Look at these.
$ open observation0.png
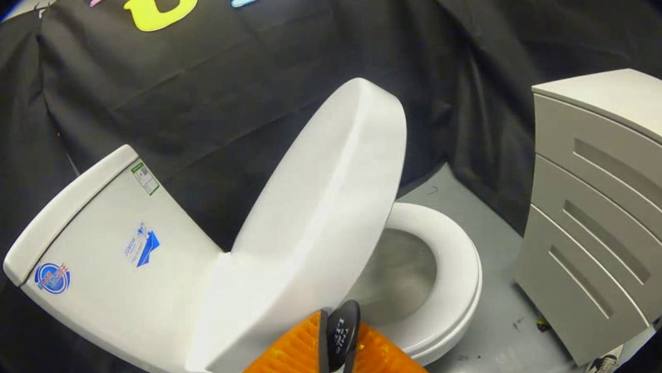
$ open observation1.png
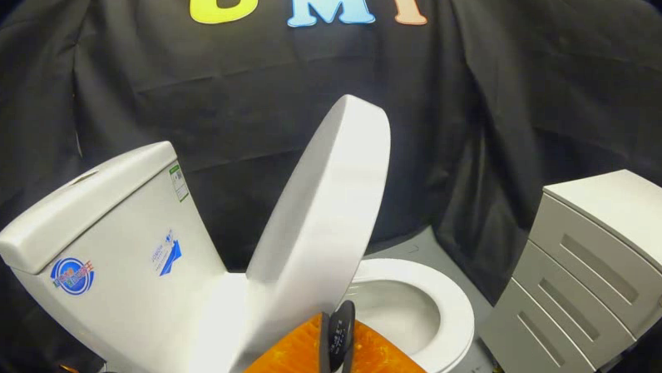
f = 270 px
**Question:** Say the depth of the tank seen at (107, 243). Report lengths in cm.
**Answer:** Around 19.3 cm

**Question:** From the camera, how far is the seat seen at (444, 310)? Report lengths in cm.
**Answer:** Around 35.1 cm

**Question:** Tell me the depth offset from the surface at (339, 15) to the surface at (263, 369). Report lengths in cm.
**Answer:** Around -80.7 cm

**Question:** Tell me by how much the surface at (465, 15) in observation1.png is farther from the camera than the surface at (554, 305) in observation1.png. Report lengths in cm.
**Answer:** Around 51.2 cm

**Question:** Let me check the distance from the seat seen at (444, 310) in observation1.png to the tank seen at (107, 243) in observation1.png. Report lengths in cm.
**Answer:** Around 45.1 cm

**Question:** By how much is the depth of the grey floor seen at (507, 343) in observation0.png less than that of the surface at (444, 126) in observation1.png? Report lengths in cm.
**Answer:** 69.8 cm

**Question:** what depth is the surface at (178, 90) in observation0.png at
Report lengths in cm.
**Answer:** Around 83.7 cm

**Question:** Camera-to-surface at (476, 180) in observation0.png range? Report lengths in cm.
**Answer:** Around 93.3 cm

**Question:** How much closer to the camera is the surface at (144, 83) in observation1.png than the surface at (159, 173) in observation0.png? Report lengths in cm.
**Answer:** 14.9 cm

